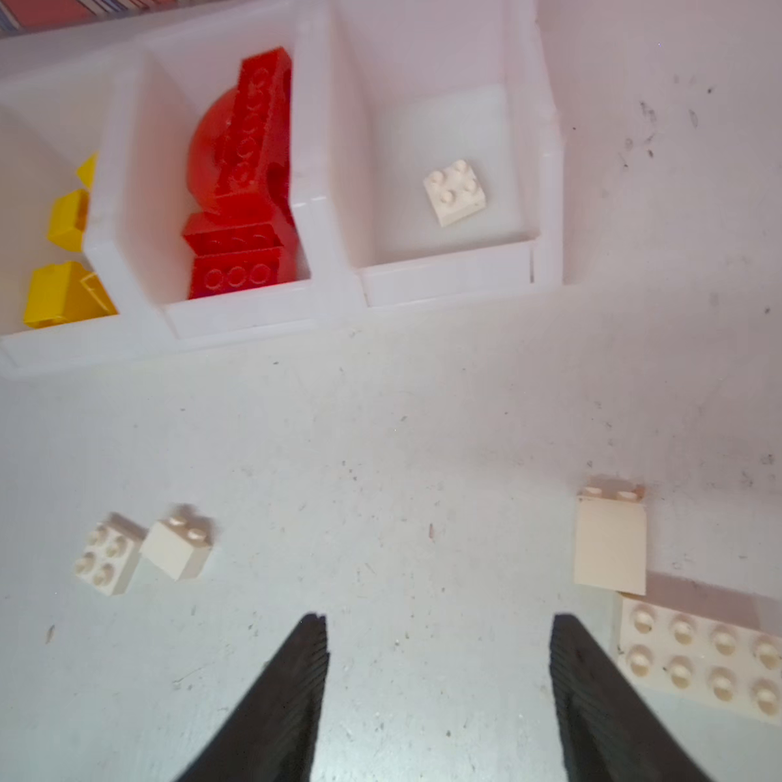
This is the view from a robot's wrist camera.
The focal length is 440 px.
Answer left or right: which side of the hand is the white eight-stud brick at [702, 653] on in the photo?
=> right
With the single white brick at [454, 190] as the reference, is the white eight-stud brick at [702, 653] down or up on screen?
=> down
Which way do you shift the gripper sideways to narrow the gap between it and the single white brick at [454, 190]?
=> right
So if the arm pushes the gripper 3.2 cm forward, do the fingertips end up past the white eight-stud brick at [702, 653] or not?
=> no
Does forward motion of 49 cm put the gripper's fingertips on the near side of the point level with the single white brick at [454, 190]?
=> no
